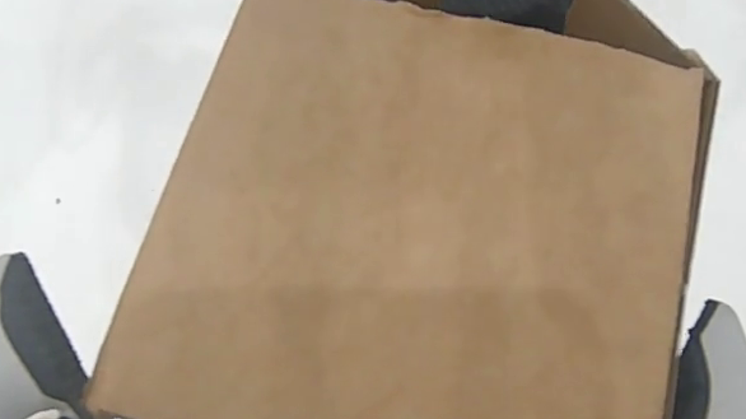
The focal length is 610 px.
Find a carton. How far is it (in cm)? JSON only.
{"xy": [424, 254], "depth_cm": 9.0}
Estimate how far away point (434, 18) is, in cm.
10.5
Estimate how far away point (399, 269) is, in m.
0.089
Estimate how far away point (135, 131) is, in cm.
19.1
